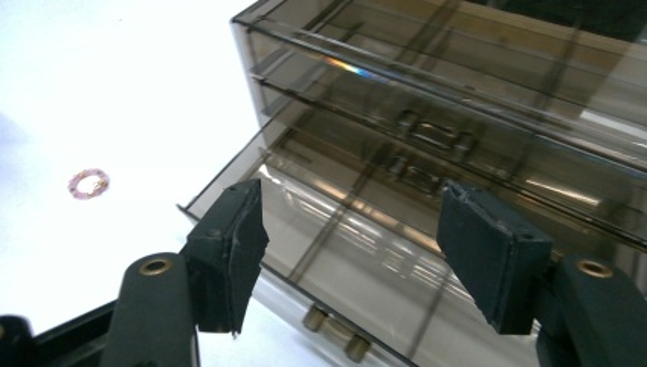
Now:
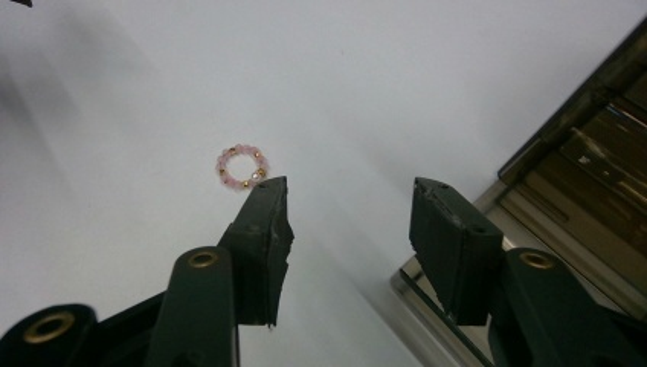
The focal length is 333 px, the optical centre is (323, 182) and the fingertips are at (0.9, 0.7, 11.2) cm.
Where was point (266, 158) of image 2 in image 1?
[107, 173]
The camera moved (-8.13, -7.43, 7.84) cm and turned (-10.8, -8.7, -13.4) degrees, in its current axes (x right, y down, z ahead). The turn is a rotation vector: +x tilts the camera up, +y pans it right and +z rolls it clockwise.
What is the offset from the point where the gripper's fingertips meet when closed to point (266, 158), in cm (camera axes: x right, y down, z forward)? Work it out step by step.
Match in image 1: (107, 173)
Lens distortion: small
With the camera's turn undone = (107, 173) rotated by (10.8, 8.7, 13.4) degrees = (181, 70)
Disparity in y = 70 - 158 = -88 px
Pixels from centre = 70 - 182 = -112 px
Depth = (focal length * move down - pixels from centre * move ahead) / disparity = (333 * (-7.43) - (-112) * 7.84) / (-88) = (-2474.19 - (-878.08)) / (-88) = -1596.11 / (-88) = 18.1 cm
Right of the camera = (x - centre x) * depth / focal length = (266 - 323) * 18.1 / 333 = -3.1 cm
Down from the camera = (y - centre y) * depth / focal length = (158 - 182) * 18.1 / 333 = -1.3 cm
From the fingertips = (right, down, depth) - fingertips = (-3.1, -1.3, 18.1) - (0.9, 0.7, 11.2) = (-4.0, -2.0, 6.9) cm
Between the fingers? no
